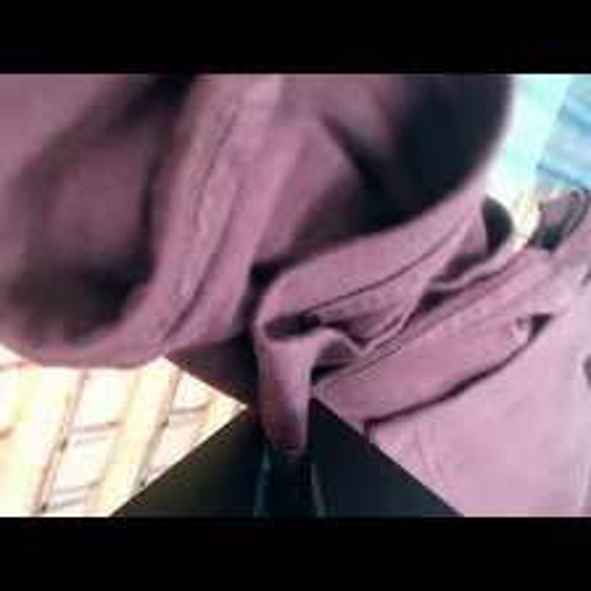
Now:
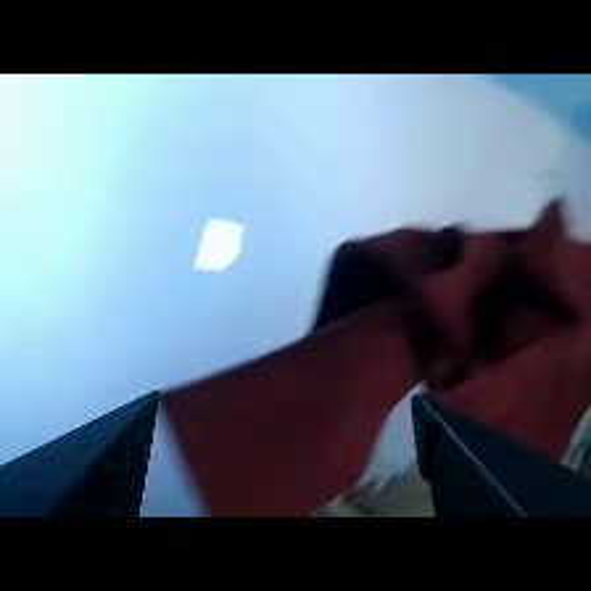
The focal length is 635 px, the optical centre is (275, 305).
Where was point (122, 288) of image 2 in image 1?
out of view
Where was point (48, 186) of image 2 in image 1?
out of view
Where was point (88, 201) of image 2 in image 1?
out of view
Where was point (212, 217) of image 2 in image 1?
out of view
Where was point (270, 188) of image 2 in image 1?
out of view
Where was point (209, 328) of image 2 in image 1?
out of view
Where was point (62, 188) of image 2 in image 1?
out of view
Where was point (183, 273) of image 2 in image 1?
out of view
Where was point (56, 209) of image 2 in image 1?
out of view
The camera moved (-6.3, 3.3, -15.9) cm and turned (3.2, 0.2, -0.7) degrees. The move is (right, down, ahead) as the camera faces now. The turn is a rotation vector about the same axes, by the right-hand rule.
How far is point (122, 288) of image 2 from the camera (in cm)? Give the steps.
Match in image 1: out of view, so can't triangulate
Depth: about 24.2 cm
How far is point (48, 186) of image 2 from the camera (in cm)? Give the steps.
Match in image 1: out of view, so can't triangulate
Depth: about 20.8 cm
